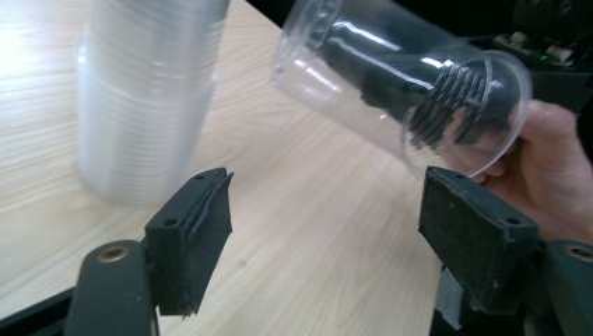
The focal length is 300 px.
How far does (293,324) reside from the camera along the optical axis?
0.206m

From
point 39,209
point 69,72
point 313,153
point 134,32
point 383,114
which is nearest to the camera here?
point 134,32

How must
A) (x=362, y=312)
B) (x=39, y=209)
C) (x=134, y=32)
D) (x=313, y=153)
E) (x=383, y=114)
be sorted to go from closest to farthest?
(x=134, y=32) < (x=383, y=114) < (x=39, y=209) < (x=362, y=312) < (x=313, y=153)

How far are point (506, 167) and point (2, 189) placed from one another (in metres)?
0.319

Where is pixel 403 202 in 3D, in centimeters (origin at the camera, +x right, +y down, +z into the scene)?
(13.0, 4.1, 36.9)

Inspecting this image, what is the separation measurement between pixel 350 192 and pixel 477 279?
25.8cm

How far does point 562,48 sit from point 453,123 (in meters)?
0.083

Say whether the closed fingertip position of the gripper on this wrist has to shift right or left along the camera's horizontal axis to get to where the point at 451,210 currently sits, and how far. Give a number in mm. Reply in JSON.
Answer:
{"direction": "right", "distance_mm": 34}

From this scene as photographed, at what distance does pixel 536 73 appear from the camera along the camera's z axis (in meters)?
0.163

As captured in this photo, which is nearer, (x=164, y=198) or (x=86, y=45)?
(x=86, y=45)

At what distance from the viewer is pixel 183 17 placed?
0.436ft

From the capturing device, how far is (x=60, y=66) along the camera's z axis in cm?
25.7

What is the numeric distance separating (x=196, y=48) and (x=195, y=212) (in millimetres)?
100

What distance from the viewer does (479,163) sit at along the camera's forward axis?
163mm

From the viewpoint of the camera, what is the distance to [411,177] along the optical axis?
42.1 centimetres

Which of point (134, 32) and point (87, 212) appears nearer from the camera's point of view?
point (134, 32)

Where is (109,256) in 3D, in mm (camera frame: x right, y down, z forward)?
(-41, 19, 65)

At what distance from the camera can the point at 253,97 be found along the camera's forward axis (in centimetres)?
36.5

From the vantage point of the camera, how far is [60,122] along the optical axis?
223mm

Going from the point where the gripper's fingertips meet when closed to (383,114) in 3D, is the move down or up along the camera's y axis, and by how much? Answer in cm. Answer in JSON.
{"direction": "up", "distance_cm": 3.6}

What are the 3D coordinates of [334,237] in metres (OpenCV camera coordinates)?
(0.035, 0.063, 0.277)

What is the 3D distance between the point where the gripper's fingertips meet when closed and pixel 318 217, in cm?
17.4

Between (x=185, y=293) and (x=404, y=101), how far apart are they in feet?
0.433

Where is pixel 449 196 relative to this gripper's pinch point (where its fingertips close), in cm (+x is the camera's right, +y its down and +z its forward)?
(3.4, 0.1, -2.8)

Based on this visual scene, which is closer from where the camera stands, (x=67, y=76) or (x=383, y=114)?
(x=383, y=114)

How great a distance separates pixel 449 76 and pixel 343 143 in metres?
0.243

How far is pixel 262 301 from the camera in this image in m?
0.206
